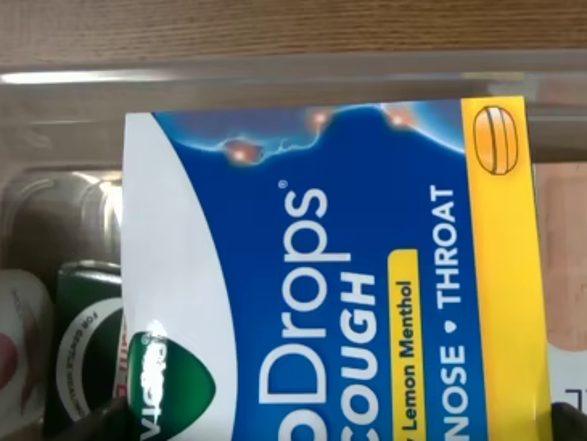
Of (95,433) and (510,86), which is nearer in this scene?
(95,433)

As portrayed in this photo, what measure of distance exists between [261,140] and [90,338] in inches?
5.14

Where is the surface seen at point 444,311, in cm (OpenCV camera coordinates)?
(2.5, 1.5, 8.3)

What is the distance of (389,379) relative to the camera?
0.268 ft

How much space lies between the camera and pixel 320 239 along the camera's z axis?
3.49 inches

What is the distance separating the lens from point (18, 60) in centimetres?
24.0

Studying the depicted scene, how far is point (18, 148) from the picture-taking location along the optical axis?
239 millimetres

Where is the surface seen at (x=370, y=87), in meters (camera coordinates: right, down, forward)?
(0.030, -0.051, 0.201)

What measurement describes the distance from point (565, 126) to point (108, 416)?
17.5 centimetres

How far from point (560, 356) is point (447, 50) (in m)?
0.12

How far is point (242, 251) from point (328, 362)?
2.4cm

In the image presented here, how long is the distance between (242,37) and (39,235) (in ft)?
0.39

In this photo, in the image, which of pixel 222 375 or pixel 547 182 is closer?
pixel 222 375

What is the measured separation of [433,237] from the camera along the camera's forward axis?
8.6 cm

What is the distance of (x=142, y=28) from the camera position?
0.740ft

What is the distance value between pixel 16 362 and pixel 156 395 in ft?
0.45

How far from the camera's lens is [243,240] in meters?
0.09

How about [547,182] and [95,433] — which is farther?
[547,182]

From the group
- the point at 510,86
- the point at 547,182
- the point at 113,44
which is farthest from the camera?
the point at 113,44

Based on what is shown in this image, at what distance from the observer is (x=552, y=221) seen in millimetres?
146

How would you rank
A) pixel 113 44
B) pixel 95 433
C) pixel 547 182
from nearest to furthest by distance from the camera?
1. pixel 95 433
2. pixel 547 182
3. pixel 113 44

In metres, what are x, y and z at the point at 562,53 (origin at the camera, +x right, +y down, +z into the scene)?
(0.099, -0.062, 0.184)

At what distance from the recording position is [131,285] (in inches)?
3.62
